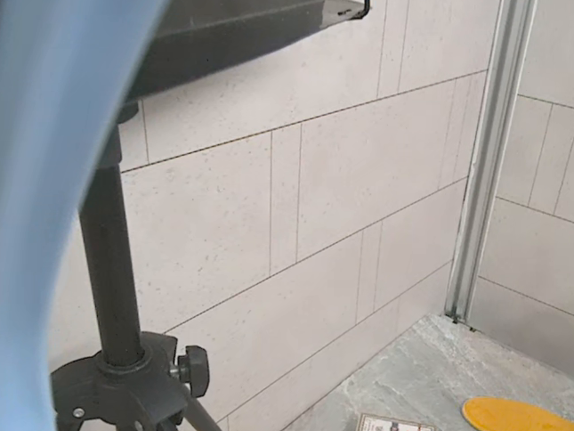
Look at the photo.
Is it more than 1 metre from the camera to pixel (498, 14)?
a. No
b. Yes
a
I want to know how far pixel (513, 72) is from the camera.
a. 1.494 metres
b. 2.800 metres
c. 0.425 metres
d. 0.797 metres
d
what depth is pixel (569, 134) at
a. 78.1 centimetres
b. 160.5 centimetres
a
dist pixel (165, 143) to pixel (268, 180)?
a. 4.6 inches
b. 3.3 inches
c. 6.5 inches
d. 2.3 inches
a
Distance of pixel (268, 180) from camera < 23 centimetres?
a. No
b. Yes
a
